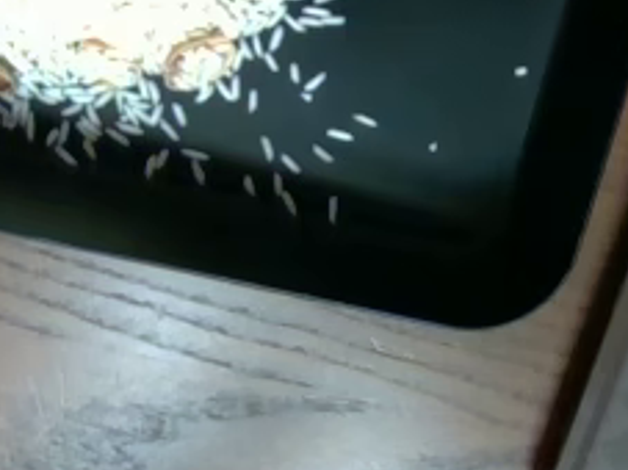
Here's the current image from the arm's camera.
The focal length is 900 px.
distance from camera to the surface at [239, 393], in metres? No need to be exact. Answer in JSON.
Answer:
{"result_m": 0.27}
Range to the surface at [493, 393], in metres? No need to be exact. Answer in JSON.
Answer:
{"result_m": 0.27}
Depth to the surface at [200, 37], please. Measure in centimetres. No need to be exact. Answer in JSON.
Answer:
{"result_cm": 24}
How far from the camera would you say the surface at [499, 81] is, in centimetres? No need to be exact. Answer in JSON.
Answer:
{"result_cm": 24}
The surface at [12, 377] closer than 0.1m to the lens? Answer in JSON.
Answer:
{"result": false}
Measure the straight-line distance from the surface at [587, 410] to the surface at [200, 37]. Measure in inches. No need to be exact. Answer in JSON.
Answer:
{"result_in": 6}
